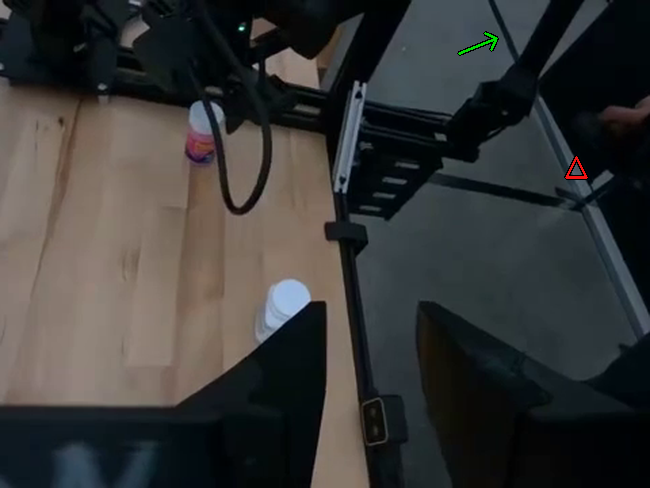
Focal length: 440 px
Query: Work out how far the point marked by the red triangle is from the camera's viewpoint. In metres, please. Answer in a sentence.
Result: I'd estimate 2.477 m.
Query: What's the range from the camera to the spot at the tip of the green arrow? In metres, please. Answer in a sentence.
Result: The depth is 3.033 m.
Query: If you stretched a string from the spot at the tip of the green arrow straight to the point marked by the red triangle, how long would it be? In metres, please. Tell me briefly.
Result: Somewhere around 1.167 m.
